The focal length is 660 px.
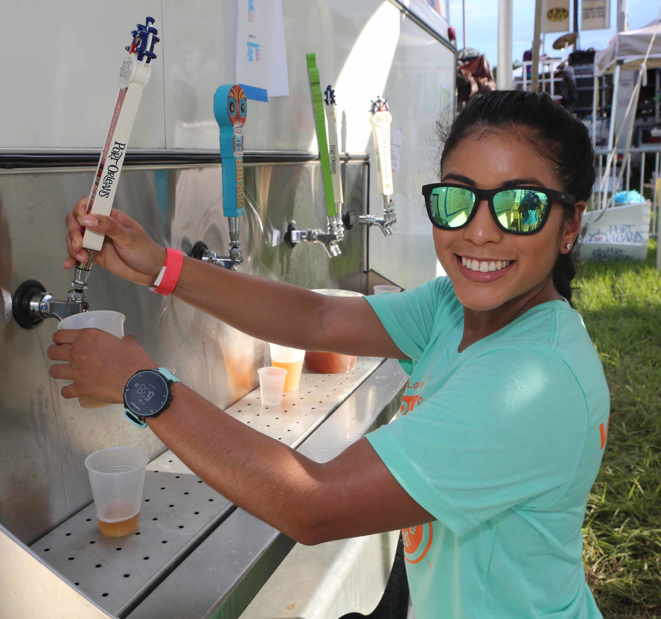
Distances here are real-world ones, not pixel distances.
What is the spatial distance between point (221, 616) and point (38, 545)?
37cm

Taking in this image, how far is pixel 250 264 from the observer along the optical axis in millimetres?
1715

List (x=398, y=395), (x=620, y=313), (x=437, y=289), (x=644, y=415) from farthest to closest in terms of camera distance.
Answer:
(x=620, y=313)
(x=644, y=415)
(x=398, y=395)
(x=437, y=289)

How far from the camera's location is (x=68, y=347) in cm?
93

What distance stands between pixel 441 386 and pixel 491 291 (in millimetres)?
186

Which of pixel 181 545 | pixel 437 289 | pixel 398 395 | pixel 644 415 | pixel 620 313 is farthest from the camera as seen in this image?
pixel 620 313

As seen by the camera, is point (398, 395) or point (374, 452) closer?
point (374, 452)

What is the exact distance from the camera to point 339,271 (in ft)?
7.52

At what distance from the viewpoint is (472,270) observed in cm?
103

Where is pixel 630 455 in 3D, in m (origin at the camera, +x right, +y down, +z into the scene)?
(1.33, 0.65, 2.94)

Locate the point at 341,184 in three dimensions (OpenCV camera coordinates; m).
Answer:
(0.04, -0.41, 2.19)

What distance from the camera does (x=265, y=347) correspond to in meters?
1.81

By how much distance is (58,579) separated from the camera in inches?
28.4

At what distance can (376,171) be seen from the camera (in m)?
2.57

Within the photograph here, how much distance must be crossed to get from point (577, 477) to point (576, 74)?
12.4 meters

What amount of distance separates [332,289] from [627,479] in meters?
1.49

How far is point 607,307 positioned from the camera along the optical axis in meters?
5.03

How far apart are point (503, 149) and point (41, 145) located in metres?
0.71

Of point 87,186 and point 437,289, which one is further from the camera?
point 437,289

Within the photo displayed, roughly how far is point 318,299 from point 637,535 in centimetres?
171

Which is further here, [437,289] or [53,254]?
[437,289]

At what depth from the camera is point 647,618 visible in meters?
2.08

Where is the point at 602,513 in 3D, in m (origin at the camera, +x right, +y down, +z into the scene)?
(1.06, 0.80, 2.59)
